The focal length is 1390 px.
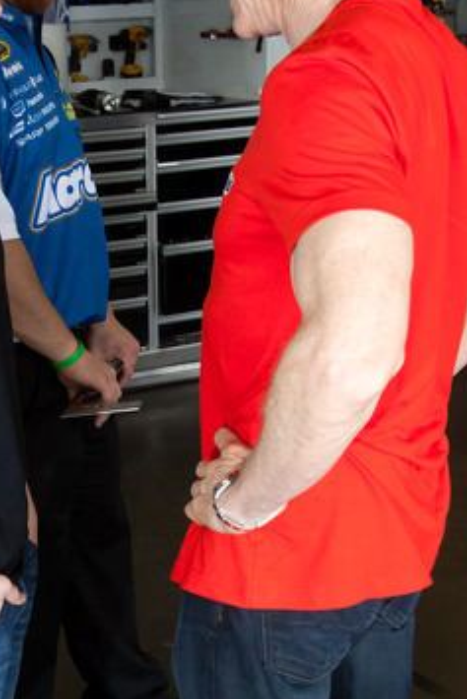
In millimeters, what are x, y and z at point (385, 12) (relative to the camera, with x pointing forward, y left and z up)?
(1489, -155, 345)

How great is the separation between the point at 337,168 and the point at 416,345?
291 millimetres

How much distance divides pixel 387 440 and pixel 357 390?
218 mm

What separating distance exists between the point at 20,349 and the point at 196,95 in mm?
4227

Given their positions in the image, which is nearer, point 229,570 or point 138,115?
point 229,570

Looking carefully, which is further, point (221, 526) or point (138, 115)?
point (138, 115)

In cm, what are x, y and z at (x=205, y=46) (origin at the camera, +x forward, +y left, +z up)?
(680, 14, 144)

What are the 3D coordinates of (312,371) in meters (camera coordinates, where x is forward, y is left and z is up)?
(1.39, -0.08, -0.02)

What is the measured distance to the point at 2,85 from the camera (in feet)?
8.47

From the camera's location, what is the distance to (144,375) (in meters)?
6.25

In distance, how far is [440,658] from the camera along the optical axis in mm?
3549

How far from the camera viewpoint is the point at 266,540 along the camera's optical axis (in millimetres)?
1583

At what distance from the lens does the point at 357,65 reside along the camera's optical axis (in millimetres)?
1412

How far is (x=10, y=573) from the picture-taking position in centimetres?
187

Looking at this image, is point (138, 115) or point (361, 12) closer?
point (361, 12)

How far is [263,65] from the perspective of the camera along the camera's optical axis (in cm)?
666

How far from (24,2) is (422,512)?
143 cm

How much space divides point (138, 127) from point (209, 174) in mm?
473

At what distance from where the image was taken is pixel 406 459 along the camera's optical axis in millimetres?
1624

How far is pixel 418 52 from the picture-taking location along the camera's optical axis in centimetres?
148

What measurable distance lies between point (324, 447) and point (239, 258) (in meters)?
0.25
